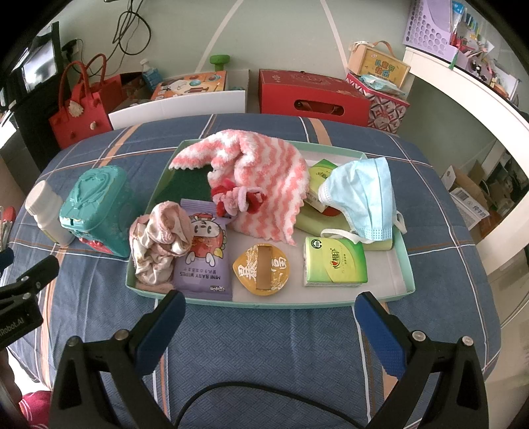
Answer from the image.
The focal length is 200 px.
1. Horizontally speaking, does the pale green tray located at (402,261) need to move left or right to be in the middle of the image?
left
2. To get to the pale green tray located at (402,261) in this view, which way must the red box located at (311,94) slide, left or right?
right
3. In terms of the image's left and right, which way does the pale green tray located at (402,261) go to reach the round yellow packet?
left
4. Toward the red box located at (311,94): does the blue face mask go closer to the camera or farther from the camera?
farther
5. Where is the crumpled pink cloth located at (159,241) relative to the pink-and-white knitted cloth located at (264,172) in the image, left or right?
left
6. Which is it for the red box located at (311,94) to reach the round yellow packet: farther from the camera, or closer to it?
closer
7. Considering only width, is the round yellow packet narrow enough to pass between fingers opened to 40 mm? True or false?
false
